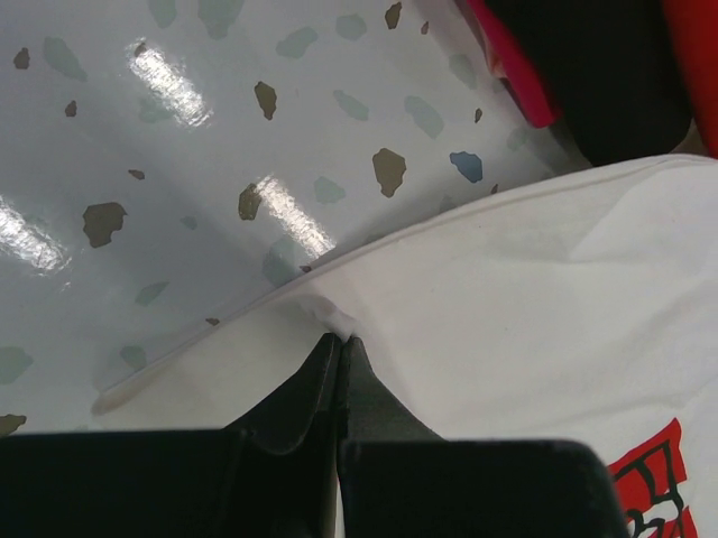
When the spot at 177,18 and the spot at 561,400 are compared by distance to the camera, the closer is the spot at 177,18.
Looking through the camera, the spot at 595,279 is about 23.6 cm away.
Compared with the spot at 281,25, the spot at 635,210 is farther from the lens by 7.0 cm.
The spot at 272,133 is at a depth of 16.3 cm.
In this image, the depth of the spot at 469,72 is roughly 18.5 cm.
